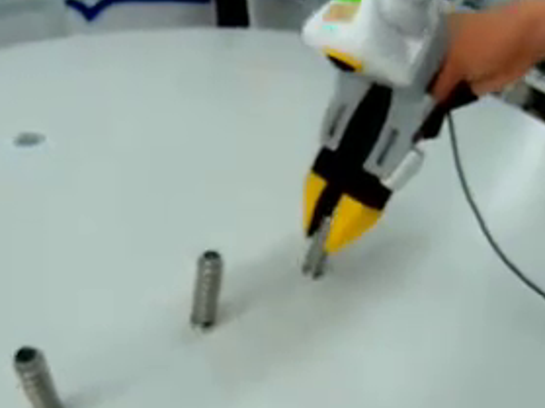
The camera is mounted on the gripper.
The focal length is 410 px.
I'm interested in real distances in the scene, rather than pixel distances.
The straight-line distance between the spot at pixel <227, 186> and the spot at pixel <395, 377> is 25.0 cm.
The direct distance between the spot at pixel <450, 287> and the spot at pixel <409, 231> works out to 8.6 cm.
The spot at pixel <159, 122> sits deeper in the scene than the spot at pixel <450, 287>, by 17.2 cm.
